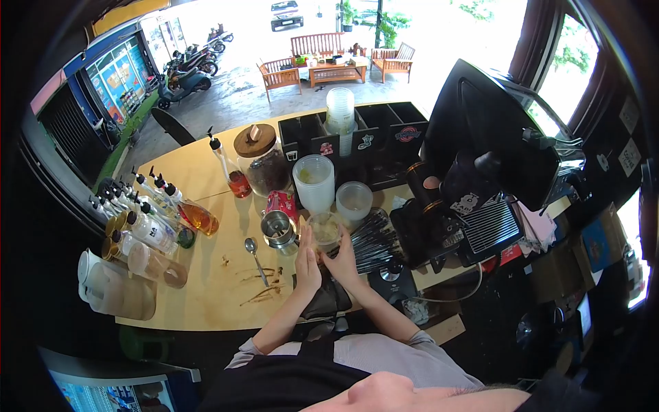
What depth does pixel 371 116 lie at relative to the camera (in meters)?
0.59

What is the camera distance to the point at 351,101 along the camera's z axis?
455mm

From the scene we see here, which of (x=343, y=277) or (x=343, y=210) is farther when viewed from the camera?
(x=343, y=210)

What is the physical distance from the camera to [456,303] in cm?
110.2

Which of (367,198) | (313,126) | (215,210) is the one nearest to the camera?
(367,198)

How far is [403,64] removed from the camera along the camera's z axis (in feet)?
10.73

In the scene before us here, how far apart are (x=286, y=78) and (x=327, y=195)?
133.66 inches

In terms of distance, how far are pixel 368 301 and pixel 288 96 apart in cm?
375.5

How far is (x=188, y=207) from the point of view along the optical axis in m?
0.51

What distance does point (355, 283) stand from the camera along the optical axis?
0.46 metres

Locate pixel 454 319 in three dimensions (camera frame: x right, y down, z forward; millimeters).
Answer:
(758, 668, 1039)

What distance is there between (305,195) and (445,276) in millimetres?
462

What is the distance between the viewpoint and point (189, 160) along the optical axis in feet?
2.71

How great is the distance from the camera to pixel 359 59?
9.553ft

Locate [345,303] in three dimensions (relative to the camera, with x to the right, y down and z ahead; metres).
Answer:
(0.031, 0.238, 0.519)

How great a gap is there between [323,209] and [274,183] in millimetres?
198

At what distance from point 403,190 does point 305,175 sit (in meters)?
0.34

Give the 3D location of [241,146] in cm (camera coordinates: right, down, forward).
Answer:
(-24.8, -17.8, 51.2)

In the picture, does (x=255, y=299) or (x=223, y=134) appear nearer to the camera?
(x=255, y=299)

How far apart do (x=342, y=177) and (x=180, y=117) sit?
15.367 feet

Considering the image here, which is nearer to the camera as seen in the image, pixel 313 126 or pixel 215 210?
pixel 313 126

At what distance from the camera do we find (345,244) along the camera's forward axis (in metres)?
0.49

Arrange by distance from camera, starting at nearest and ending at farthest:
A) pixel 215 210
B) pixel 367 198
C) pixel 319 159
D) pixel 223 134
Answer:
pixel 319 159 < pixel 367 198 < pixel 215 210 < pixel 223 134
